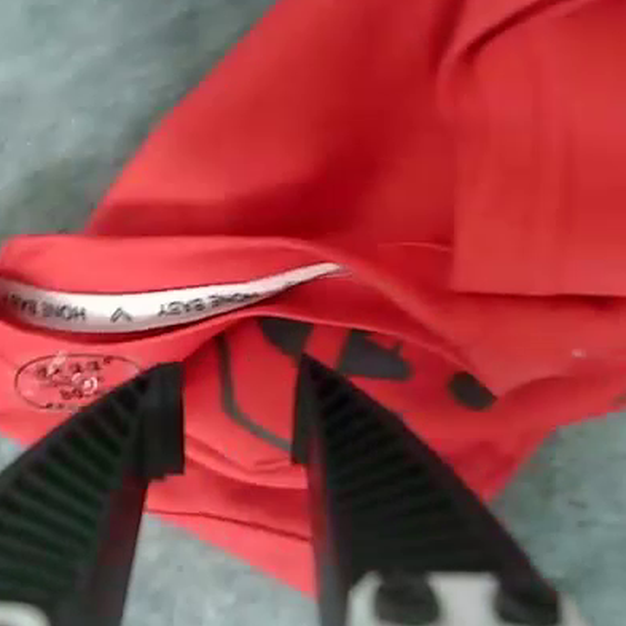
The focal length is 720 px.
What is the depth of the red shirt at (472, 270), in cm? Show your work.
True span ≈ 13.3 cm
Opposite edges: (248, 36), (607, 410)
Span in pixels = √((607 - 248)² + (410 - 36)²) = 518 px
Distance = focal length · true span / span in pixels = 720 · 13.3 / 518 = 18.5 cm
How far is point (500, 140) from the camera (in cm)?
15.7
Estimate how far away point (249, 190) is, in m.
0.172
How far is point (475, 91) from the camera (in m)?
0.162
